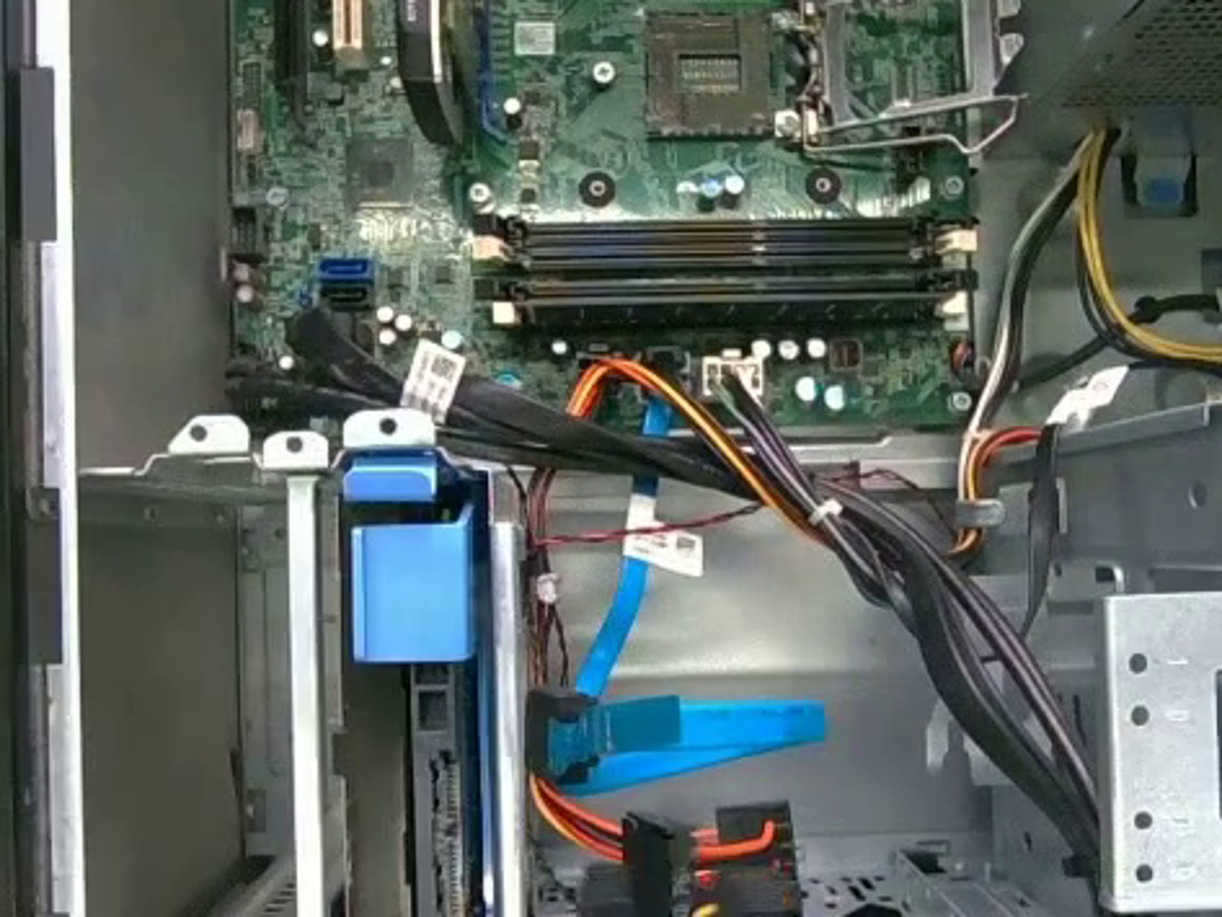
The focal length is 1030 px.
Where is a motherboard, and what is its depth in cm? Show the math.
Location: (528, 148)
Opposite edges: (233, 158), (967, 158)
Size in pixels = 967 - 233 = 734 px
Real size ≈ 24.4 cm
Distance = focal length * real size / size in pixels = 1030 * 24.4 / 734 = 34.2 cm
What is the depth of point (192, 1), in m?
0.31
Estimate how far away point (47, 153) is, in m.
0.18
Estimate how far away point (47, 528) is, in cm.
18.4
